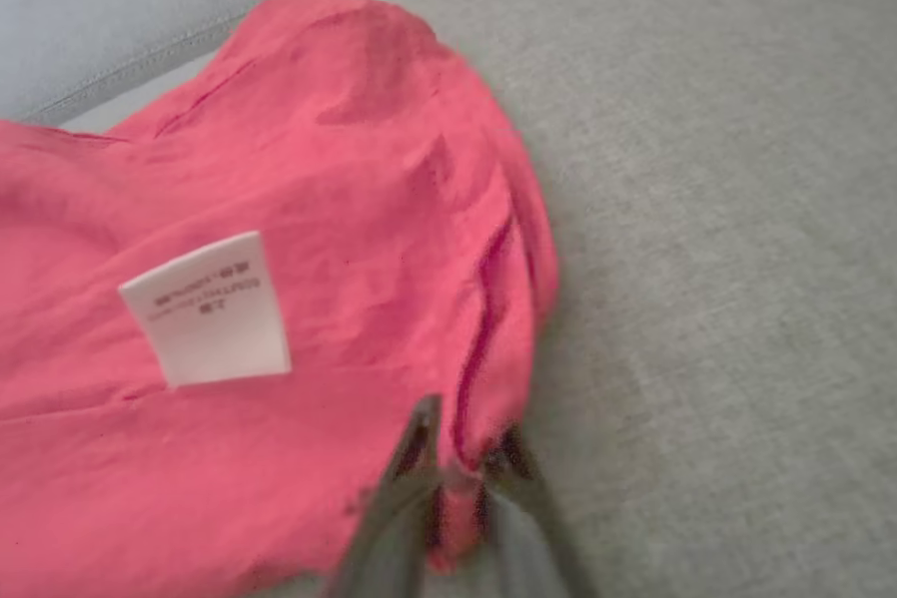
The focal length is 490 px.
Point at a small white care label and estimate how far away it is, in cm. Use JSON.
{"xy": [210, 307], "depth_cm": 9.9}
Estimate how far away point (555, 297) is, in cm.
11.3
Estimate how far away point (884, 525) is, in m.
0.083
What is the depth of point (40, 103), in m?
0.405
